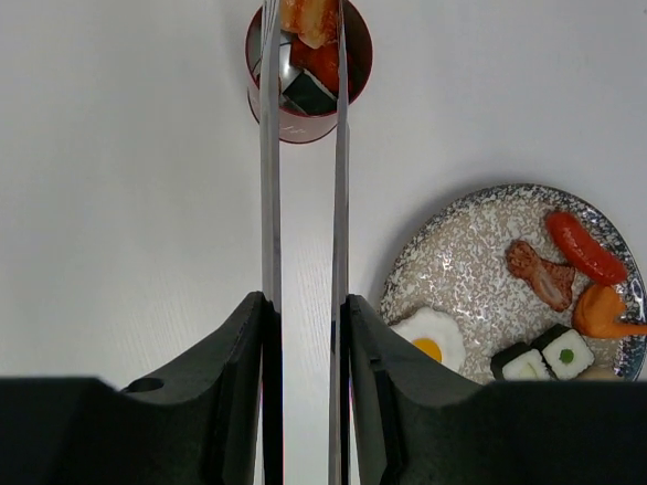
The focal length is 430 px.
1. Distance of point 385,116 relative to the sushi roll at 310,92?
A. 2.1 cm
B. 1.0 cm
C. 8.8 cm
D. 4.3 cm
C.
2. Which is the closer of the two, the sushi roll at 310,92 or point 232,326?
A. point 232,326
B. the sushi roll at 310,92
A.
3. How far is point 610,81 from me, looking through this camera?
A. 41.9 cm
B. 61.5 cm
A.
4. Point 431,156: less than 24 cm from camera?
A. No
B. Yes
A.
